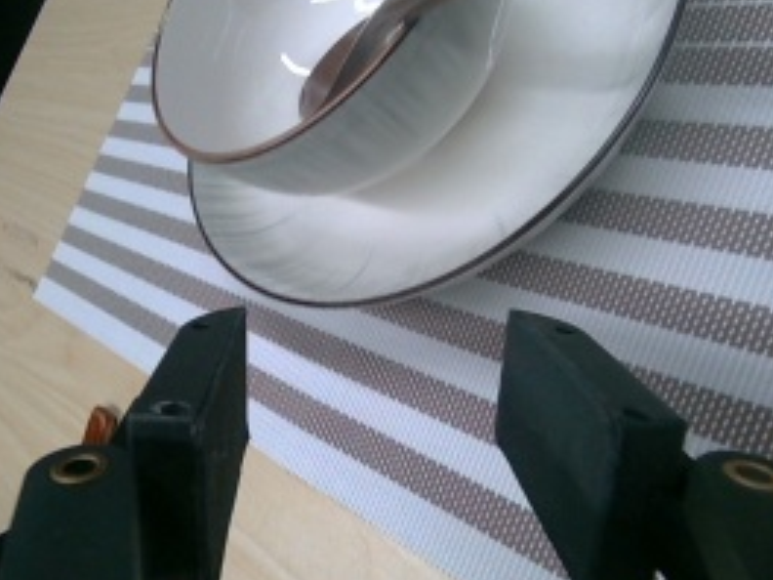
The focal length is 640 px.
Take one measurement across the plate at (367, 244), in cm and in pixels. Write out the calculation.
Real size ~ 14.5 cm
Opposite edges: (237, 277), (684, 2)
Apparent size = sqrt((684 - 237)**2 + (277 - 2)**2) = 525 px
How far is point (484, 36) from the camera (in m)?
0.16
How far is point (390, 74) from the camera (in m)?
0.15
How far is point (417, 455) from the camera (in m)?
0.19
